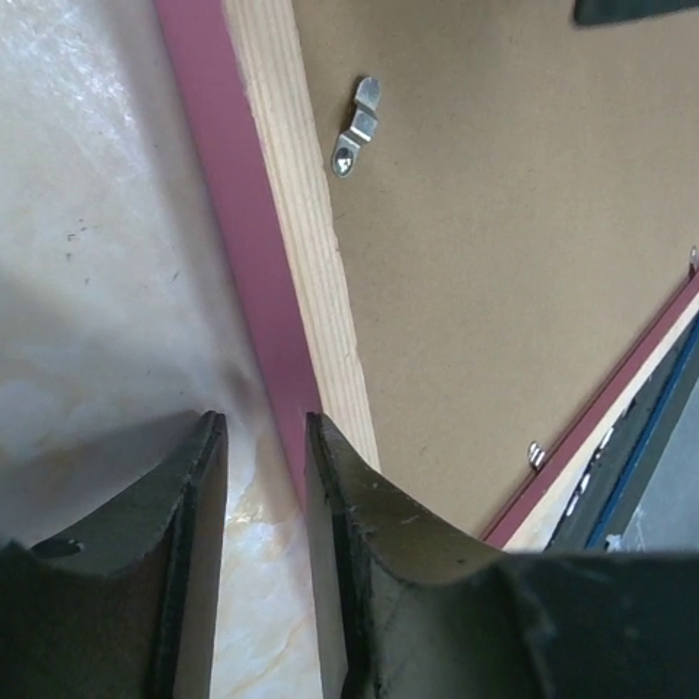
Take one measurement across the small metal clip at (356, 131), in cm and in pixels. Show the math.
Real size ≈ 2.6 cm
Endpoints: (340, 177), (376, 78)
Apparent size = sqrt((376 - 340)^2 + (177 - 78)^2) = 105 px
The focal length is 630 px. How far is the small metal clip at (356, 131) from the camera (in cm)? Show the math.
Depth = focal length * real size / apparent size = 630 * 2.6 / 105 = 15.6 cm
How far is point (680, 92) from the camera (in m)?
0.30
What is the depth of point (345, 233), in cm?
16.3
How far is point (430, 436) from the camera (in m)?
0.21
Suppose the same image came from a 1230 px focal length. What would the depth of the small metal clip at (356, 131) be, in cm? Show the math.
Depth = focal length * real size / apparent size = 1230 * 2.6 / 105 = 30.5 cm
